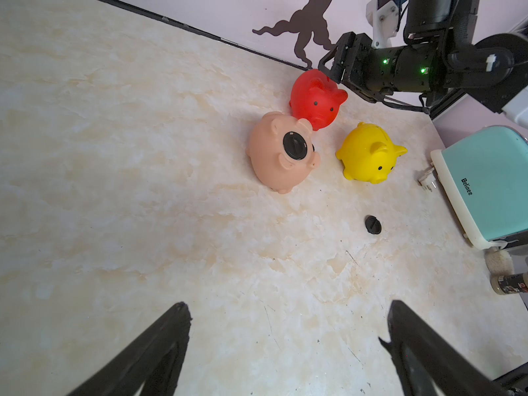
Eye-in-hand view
Query: The peach-pink piggy bank seen at column 280, row 150, left or right of the fingertips, and how much (cm)?
Result: 0.8 to the left
Query: How far off is the yellow piggy bank seen at column 368, row 153 from the hand's fingertips (cm)?
Result: 38.5
Query: if the hand moves 60 centimeters straight ahead, does it still fall short of the peach-pink piggy bank seen at column 280, row 150
Result: no
